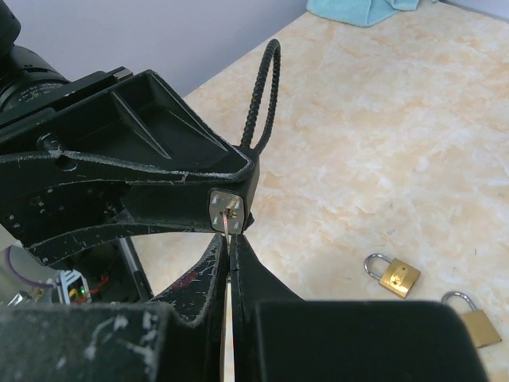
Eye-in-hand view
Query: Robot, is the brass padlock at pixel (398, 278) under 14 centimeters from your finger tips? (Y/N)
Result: N
